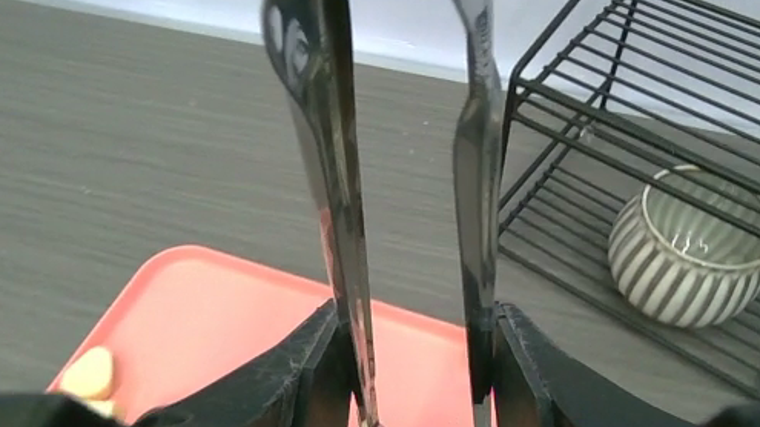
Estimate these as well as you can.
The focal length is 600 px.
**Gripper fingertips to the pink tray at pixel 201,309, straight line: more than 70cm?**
no

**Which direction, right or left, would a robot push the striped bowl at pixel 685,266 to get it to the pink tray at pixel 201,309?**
left

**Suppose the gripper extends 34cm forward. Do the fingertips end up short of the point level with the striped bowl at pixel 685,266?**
no

